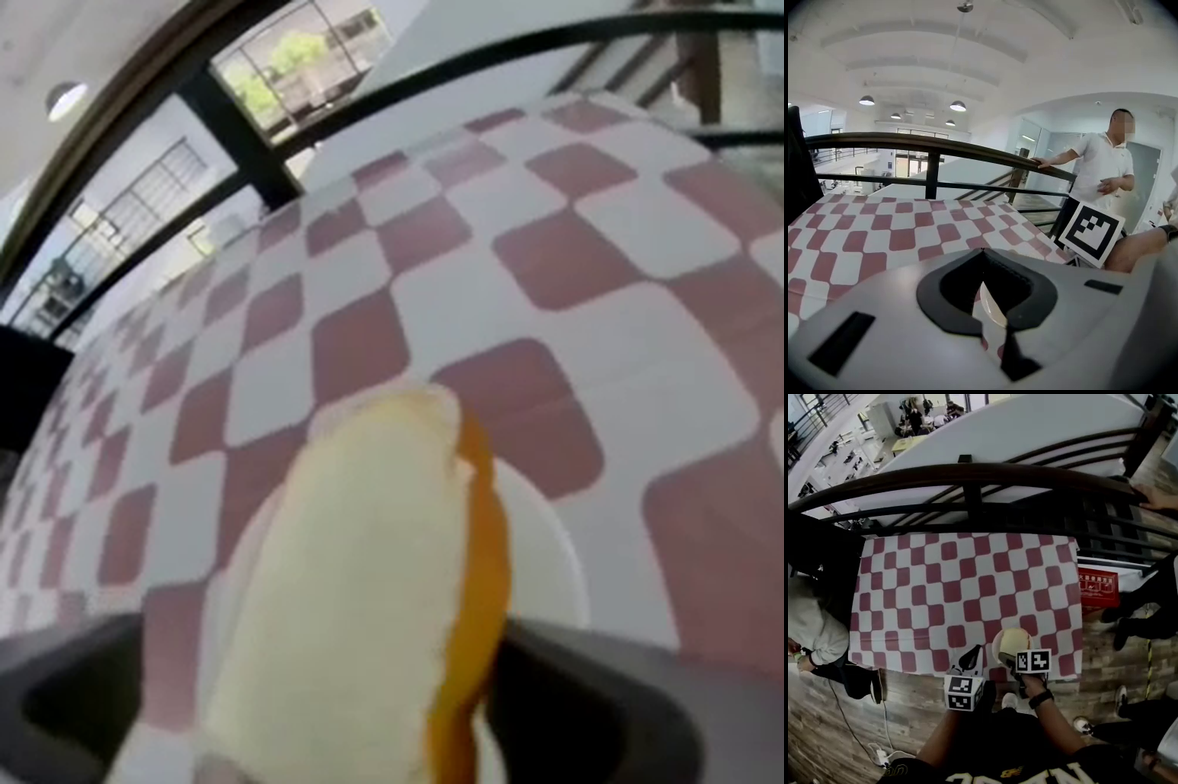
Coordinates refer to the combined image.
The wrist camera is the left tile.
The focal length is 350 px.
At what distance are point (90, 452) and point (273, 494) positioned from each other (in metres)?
0.297

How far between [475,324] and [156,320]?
42.9cm

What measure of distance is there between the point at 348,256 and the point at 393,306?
0.286 feet

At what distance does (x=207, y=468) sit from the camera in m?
0.210

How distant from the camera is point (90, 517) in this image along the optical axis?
232 millimetres

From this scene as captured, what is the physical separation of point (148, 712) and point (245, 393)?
21.7 centimetres

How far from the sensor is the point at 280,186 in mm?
491

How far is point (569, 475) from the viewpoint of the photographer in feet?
0.446

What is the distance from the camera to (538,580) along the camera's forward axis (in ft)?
0.379

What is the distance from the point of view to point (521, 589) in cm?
11.5

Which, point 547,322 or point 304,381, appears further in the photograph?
point 304,381

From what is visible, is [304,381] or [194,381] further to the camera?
[194,381]

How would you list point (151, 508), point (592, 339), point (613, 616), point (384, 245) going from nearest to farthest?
1. point (613, 616)
2. point (592, 339)
3. point (151, 508)
4. point (384, 245)

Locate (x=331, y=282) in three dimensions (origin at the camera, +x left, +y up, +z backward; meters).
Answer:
(0.044, 0.086, -0.275)

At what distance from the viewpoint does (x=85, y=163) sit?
0.384 metres

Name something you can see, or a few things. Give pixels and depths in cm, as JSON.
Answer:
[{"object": "white plate", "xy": [543, 538], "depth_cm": 12.4}]

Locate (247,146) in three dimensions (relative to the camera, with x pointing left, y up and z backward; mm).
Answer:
(183, 358, -438)

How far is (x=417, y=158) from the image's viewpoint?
0.356 meters
